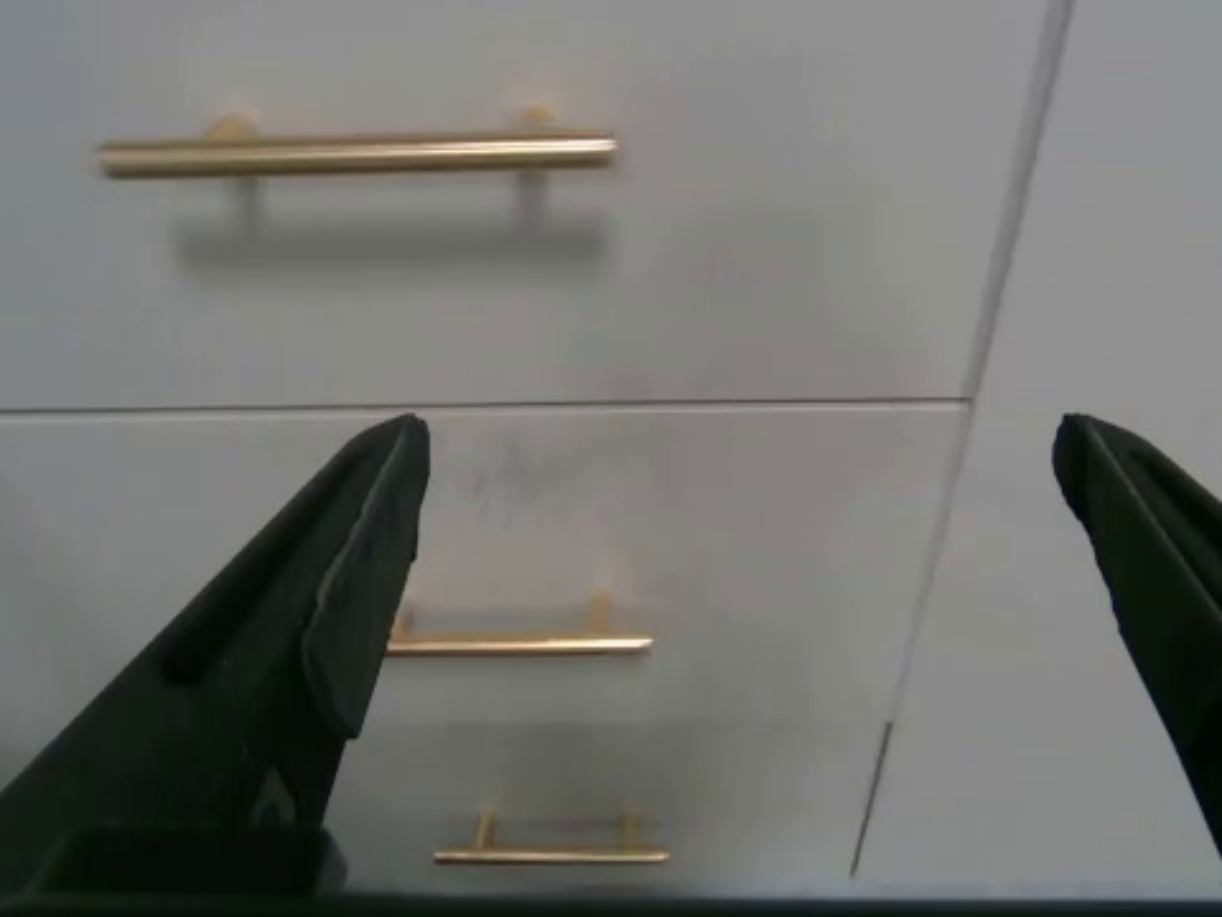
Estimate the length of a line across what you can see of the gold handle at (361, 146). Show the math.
Physical size ≈ 14.2 cm
Edges: (100, 146), (617, 146)
Size in pixels = 617 - 100 = 517 px
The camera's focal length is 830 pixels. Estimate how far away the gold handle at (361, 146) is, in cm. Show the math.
Depth = focal length * physical size / size in pixels = 830 * 14.2 / 517 = 22.8 cm
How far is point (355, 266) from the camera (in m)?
0.275
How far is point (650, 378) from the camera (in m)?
0.307
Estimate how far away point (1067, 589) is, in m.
0.398
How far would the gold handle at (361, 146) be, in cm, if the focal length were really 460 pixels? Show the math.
Depth = focal length * physical size / size in pixels = 460 * 14.2 / 517 = 12.6 cm
